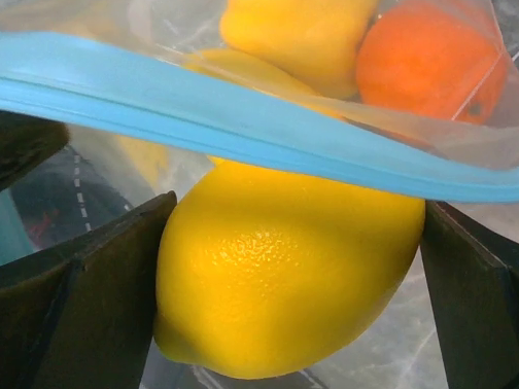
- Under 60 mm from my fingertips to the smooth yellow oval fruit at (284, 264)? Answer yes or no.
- yes
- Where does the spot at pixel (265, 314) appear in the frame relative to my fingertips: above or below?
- below
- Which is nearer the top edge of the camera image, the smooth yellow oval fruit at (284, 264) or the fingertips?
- the fingertips
